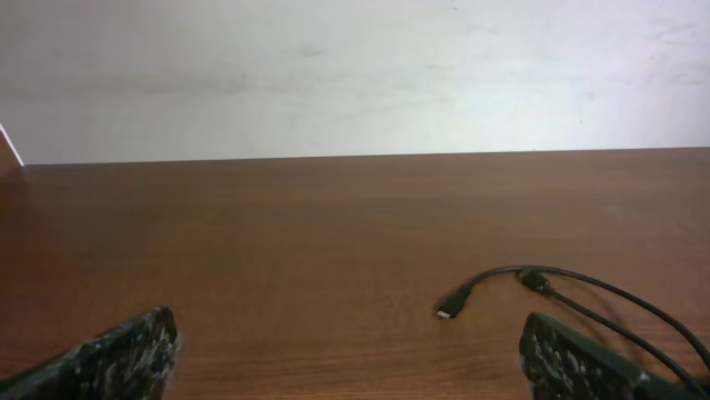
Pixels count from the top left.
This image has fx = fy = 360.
Measured left/right from the fingertips, the plug at x=450, y=308 sits 86 mm right.
To be level with the plug at x=450, y=308, the gripper must still advance 177 mm.
